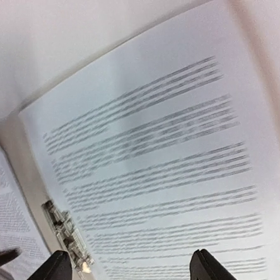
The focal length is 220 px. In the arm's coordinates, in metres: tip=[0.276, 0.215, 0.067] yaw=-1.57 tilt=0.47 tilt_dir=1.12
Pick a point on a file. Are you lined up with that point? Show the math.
File: at (169, 157)
Spot straight below the gripper: (171, 199)
Gap right in the image ≈ -0.003 m
Gap up in the image ≈ 0.031 m
Image right, in the arm's axes = (cos(yaw), sin(yaw)) = (cos(-1.57), sin(-1.57)) = (0.001, -1.000)
Image up, in the arm's axes = (-sin(yaw), cos(yaw)) = (1.000, 0.001)
Move = gap right × image right + gap up × image up = -0.003 × (0.001, -1.000) + 0.031 × (1.000, 0.001) = (0.031, 0.003) m
Goal = tip + move = (0.276, 0.215) + (0.031, 0.003) = (0.307, 0.218) m
Distance to move = √(0.031² + 0.003²) = 0.031 m
Lined up (within 0.02 m)? 0.031 ≥ 0.02, so no
